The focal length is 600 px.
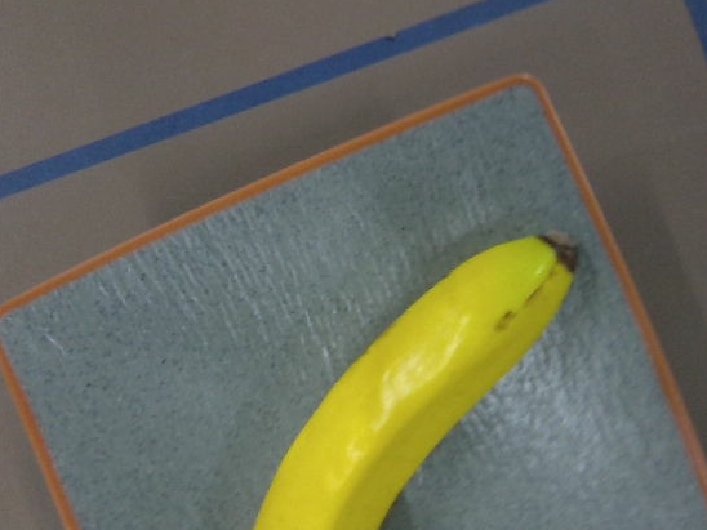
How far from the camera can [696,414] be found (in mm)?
262

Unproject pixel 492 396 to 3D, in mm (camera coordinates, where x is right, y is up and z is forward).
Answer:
(52, -49, 222)

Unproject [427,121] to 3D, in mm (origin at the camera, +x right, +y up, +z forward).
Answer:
(26, 50, 210)

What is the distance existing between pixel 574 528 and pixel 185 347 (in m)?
0.157

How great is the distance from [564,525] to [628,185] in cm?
15.0

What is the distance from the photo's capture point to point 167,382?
8.74 inches

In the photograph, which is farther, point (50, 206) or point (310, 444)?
point (50, 206)

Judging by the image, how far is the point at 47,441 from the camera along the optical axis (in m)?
0.211

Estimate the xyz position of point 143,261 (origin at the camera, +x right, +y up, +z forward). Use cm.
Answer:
(-7.3, 0.1, 21.3)

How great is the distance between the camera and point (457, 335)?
194 mm

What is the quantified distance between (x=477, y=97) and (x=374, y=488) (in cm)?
13.9

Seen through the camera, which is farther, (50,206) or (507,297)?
(50,206)

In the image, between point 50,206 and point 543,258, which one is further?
point 50,206

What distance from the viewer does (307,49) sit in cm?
27.8

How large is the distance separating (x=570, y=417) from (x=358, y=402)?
0.262 ft

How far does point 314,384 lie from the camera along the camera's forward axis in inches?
8.95

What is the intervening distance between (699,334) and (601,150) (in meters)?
0.094

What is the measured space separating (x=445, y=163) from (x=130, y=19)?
0.169 metres

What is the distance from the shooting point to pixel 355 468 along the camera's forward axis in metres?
0.197

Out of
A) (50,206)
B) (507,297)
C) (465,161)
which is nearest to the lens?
(507,297)

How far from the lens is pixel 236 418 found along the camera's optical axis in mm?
225

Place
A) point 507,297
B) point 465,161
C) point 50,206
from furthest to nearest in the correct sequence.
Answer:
point 50,206, point 465,161, point 507,297

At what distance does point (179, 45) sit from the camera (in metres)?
0.280
